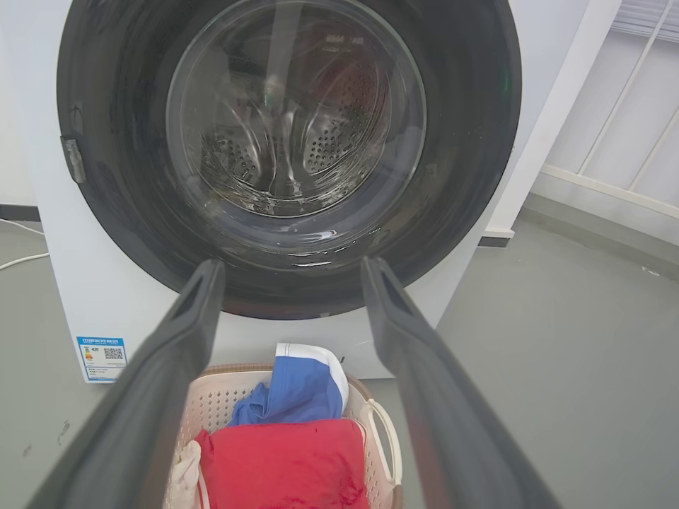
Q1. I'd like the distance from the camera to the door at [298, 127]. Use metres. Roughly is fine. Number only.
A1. 0.44

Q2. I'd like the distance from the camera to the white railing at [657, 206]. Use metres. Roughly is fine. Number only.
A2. 1.59

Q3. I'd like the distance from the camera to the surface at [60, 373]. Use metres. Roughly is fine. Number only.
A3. 0.59

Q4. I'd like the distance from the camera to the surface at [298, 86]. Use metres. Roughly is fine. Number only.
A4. 0.41

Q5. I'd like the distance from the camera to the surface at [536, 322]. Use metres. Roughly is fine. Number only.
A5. 1.05

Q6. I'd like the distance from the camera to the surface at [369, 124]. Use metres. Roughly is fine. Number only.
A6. 0.45

